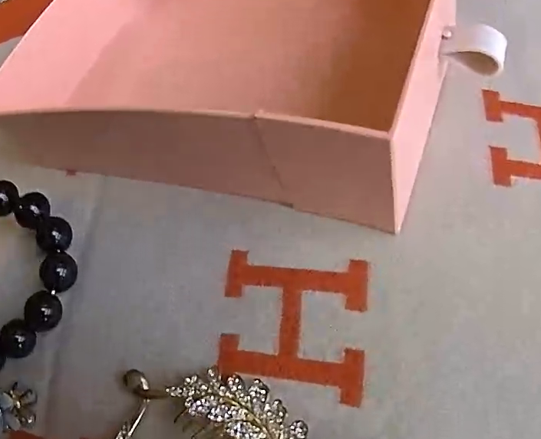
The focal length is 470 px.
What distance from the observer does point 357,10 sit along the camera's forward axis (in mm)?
198

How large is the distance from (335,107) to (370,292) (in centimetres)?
7.4

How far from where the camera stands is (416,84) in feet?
0.38

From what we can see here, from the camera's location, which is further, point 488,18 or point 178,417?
point 488,18

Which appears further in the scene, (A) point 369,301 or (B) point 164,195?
(B) point 164,195

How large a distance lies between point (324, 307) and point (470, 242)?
0.165 feet

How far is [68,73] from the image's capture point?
21.6 cm

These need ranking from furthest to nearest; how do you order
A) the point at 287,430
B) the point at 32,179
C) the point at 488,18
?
the point at 32,179
the point at 488,18
the point at 287,430

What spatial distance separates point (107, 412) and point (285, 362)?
0.209 ft

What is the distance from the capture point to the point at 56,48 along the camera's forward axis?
0.20 m

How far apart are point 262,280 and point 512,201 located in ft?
0.28

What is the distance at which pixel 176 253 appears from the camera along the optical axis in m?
0.16

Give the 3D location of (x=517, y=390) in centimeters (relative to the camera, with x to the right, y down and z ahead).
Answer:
(7.0, 4.5, 11.2)

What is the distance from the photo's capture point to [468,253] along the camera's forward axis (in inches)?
5.31

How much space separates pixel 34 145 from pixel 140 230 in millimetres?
67

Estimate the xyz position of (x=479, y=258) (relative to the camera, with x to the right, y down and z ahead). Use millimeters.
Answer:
(63, 9, 133)

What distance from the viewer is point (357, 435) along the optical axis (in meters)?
0.12

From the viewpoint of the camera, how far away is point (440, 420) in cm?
11.4

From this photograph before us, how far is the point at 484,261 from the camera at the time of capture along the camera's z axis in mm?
133

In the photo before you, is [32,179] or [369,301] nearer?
[369,301]

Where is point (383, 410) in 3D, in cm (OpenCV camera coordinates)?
(3.2, 5.2, 12.0)

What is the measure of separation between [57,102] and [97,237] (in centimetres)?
8.7

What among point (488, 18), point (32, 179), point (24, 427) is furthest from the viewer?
point (32, 179)
